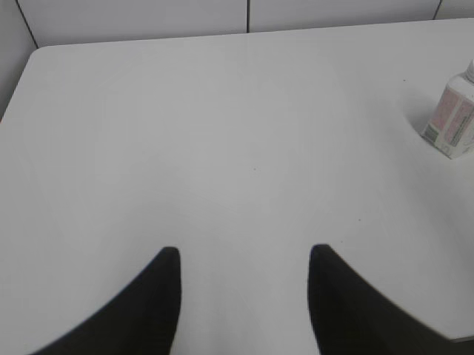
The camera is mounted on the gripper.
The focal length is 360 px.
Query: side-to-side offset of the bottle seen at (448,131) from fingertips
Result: 190 millimetres right.
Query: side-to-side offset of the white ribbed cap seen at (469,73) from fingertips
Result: 189 millimetres right.
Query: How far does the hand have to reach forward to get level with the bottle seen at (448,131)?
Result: 228 millimetres.
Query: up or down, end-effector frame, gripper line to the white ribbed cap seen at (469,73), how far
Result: 38 millimetres up.
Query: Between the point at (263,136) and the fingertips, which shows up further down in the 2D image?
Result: The fingertips.
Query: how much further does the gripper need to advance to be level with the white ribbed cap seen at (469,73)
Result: 214 millimetres.
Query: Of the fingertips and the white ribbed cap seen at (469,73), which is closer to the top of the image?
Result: The white ribbed cap seen at (469,73).
